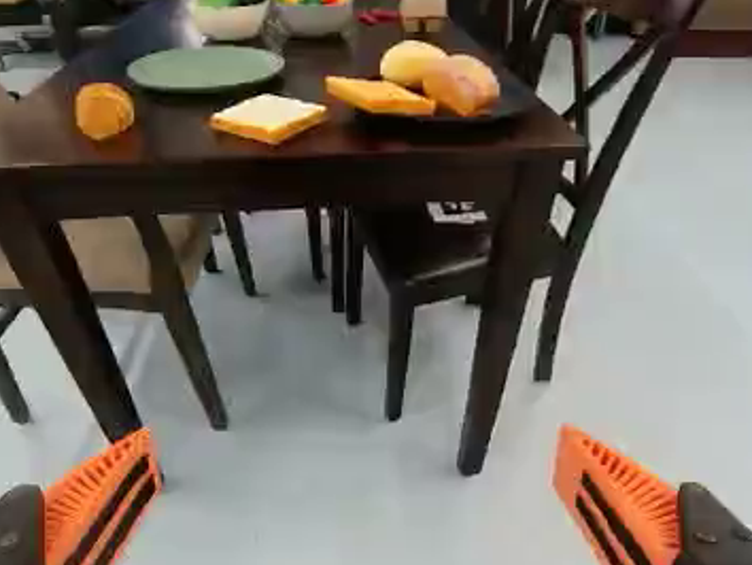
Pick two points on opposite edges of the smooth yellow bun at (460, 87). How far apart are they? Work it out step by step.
True span ≈ 7.6 cm
Opposite edges: (447, 107), (479, 59)
Span in pixels = √((479 - 447)² + (107 - 59)²) = 58 px
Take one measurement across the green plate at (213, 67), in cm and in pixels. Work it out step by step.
True span ≈ 24.9 cm
Opposite edges: (128, 75), (283, 62)
Span in pixels = √((283 - 128)² + (75 - 62)²) = 156 px
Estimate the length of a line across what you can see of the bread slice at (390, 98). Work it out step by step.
True span ≈ 14.5 cm
Opposite edges: (329, 92), (434, 103)
Span in pixels = √((434 - 329)² + (103 - 92)²) = 106 px
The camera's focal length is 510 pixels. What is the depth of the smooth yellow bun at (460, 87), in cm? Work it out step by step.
Distance = focal length × true span / span in pixels = 510 × 7.6 / 58 = 66.8 cm
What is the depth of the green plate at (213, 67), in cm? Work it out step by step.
Distance = focal length × true span / span in pixels = 510 × 24.9 / 156 = 81.4 cm
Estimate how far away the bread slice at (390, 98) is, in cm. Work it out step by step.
Distance = focal length × true span / span in pixels = 510 × 14.5 / 106 = 69.8 cm
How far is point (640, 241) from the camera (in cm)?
183.8
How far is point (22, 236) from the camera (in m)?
0.649
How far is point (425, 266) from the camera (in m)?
0.935
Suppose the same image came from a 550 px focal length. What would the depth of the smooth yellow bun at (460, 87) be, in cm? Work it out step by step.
Distance = focal length × true span / span in pixels = 550 × 7.6 / 58 = 72.1 cm
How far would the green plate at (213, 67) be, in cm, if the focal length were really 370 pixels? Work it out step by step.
Distance = focal length × true span / span in pixels = 370 × 24.9 / 156 = 59.1 cm
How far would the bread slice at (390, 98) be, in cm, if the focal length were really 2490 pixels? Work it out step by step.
Distance = focal length × true span / span in pixels = 2490 × 14.5 / 106 = 340.6 cm
